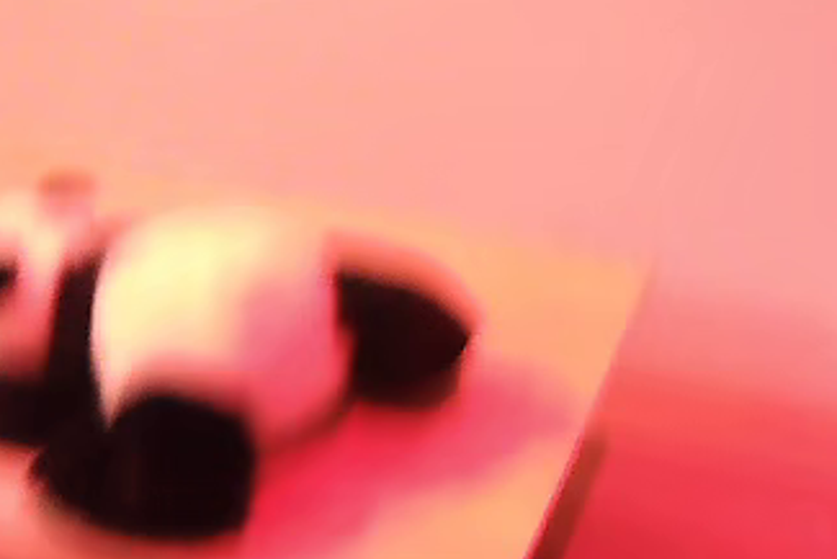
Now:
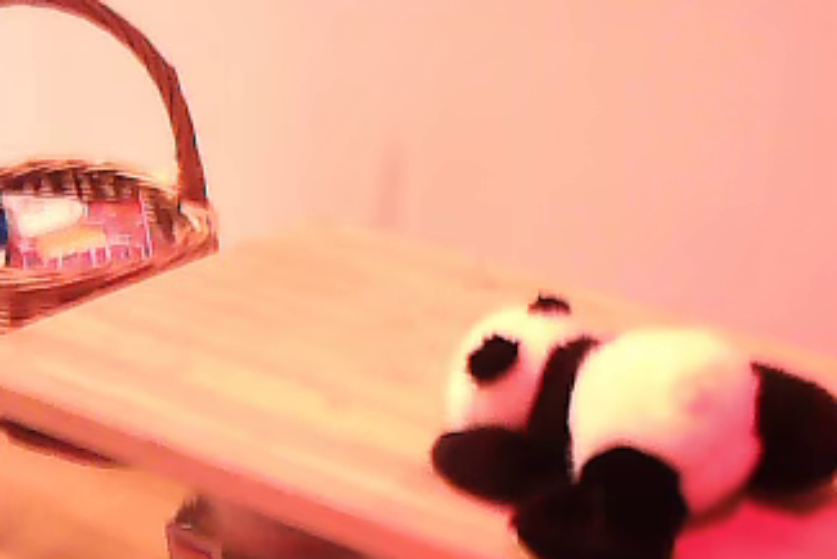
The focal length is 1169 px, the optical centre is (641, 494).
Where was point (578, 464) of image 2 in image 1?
[112, 395]
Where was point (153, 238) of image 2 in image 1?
out of view
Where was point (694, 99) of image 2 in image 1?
out of view
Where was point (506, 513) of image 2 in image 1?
[36, 464]
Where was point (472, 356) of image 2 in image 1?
out of view
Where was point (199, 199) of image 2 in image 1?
out of view
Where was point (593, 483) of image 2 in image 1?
[130, 417]
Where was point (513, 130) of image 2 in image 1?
out of view
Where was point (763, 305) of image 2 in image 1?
[393, 161]
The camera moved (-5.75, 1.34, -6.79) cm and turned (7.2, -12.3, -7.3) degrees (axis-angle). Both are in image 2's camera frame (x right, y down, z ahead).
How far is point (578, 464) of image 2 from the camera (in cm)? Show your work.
In image 1: (112, 395)
Lens distortion: small
Without the rotation = (112, 395) rotated by (-7.2, 12.3, 7.3) degrees = (399, 498)
Parallax in x = 399 - 578 = -179 px
Pixels from centre = 399 - 641 = -242 px
Depth = (focal length × move right - pixels from centre × move ahead) / parallax = (1169 × (-5.75) - (-242) × (-6.79)) / (-179) = (-6721.75 - 1643.18) / (-179) = -8364.93 / (-179) = 46.7 cm
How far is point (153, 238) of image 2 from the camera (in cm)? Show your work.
In image 1: out of view, so can't triangulate
Depth by eye ≈ 83.8 cm
